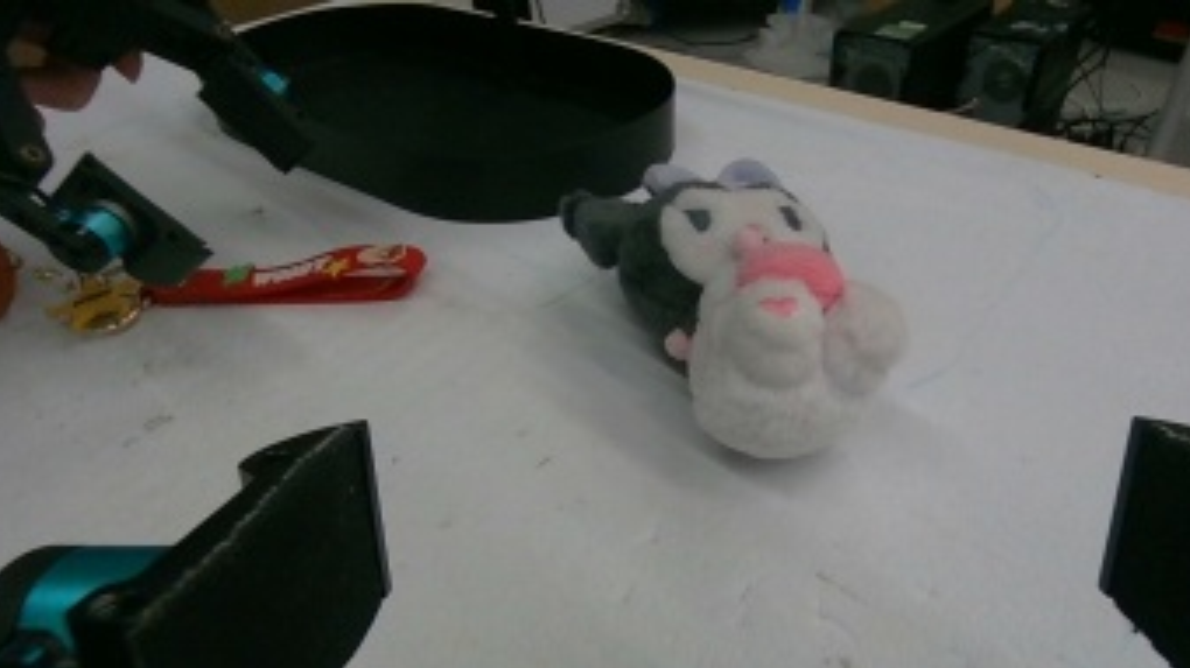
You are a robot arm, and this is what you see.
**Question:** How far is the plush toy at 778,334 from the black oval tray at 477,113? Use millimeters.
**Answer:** 309 millimeters

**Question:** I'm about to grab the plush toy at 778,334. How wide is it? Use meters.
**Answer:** 0.057 meters

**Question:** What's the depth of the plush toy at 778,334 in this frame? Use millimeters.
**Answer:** 177 millimeters

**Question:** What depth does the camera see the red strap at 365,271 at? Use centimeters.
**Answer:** 27.7 centimeters

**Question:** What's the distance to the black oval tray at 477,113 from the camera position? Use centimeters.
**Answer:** 41.5 centimeters

